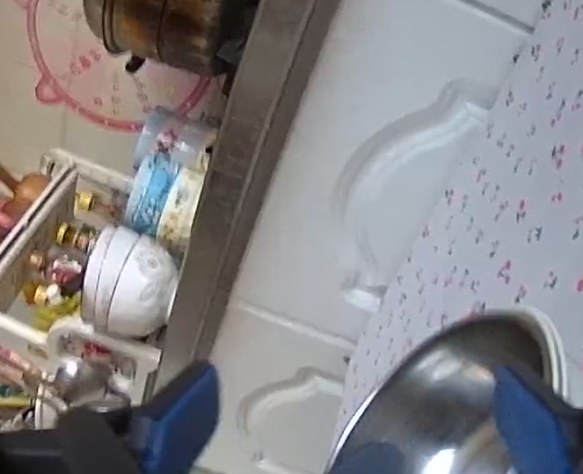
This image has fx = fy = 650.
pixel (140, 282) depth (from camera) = 0.686 meters.
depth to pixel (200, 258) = 0.613 meters.
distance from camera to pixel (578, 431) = 0.096 meters.
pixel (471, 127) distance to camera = 0.494 meters.
